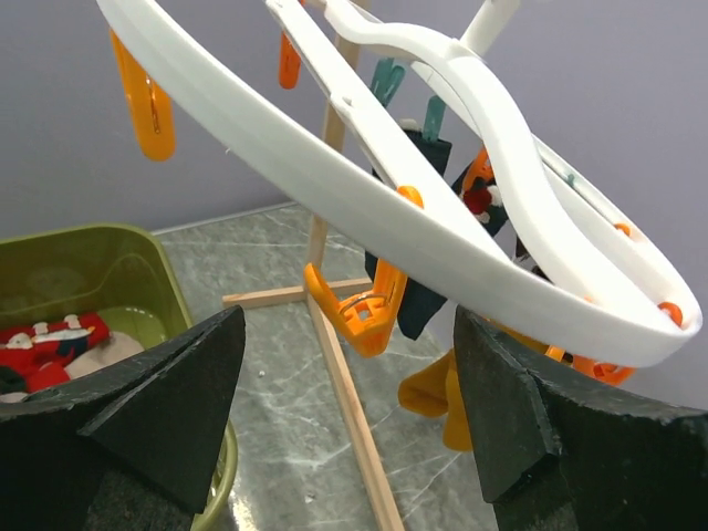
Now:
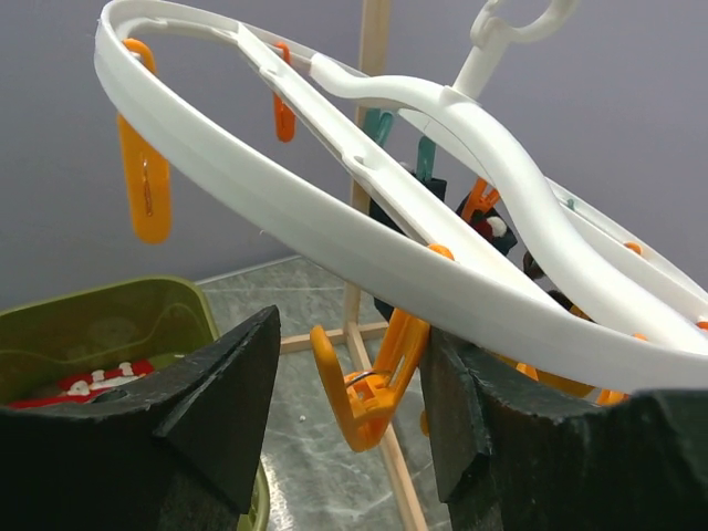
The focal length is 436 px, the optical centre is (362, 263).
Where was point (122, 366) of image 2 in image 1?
[68, 319]
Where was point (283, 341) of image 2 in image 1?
[242, 296]
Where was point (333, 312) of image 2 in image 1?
[293, 269]
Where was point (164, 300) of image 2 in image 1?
[116, 250]
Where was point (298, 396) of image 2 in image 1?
[257, 352]
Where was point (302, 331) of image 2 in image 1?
[261, 287]
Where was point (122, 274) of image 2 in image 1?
[63, 221]
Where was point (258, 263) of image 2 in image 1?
[213, 216]
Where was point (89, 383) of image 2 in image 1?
[31, 336]
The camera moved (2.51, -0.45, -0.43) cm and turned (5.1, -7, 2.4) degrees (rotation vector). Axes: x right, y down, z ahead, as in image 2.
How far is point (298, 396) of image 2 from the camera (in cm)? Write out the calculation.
In image 1: (257, 352)
Lens distortion: small
Corrected for the turn = (257, 352) rotated by (-5.1, 7, -2.4) degrees = (315, 394)
Parallax in x = 315 - 298 = 17 px
Pixels from centre = 315 - 362 = -47 px
Depth = (focal length * move right - pixels from centre * move ahead) / parallax = (436 * 2.51 - (-47) * (-0.43)) / 17 = (1094.36 - 20.21) / 17 = 1074.15 / 17 = 63.2 cm
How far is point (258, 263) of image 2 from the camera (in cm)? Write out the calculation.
In image 1: (213, 216)
Lens distortion: small
Corrected for the turn = (213, 216) rotated by (-5.1, 7, -2.4) degrees = (270, 261)
Parallax in x = 270 - 258 = 12 px
Pixels from centre = 270 - 362 = -92 px
Depth = (focal length * move right - pixels from centre * move ahead) / parallax = (436 * 2.51 - (-92) * (-0.43)) / 12 = (1094.36 - 39.56) / 12 = 1054.8 / 12 = 87.9 cm
